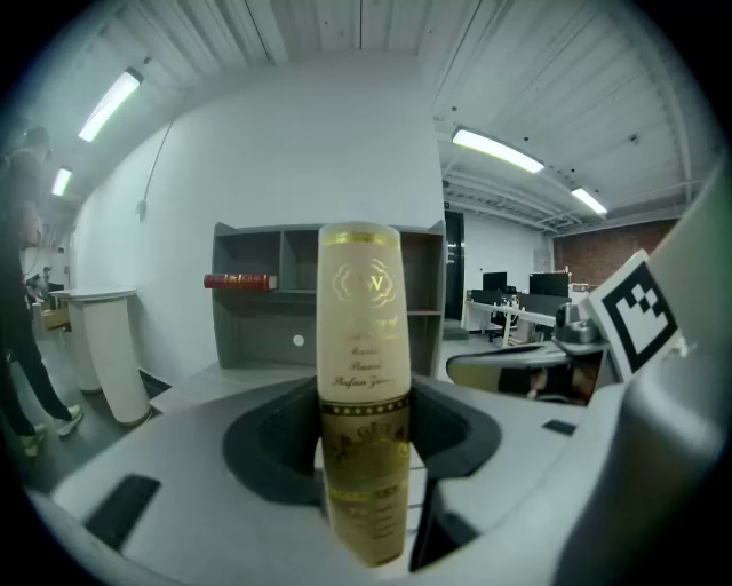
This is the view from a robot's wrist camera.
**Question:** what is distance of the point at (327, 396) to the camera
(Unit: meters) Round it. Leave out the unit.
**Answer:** 0.07

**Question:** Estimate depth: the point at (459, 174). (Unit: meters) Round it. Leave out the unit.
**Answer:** 2.19

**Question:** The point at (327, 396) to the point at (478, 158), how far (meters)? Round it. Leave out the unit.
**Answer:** 3.09

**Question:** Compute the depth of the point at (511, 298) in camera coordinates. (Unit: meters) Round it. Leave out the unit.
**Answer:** 2.29

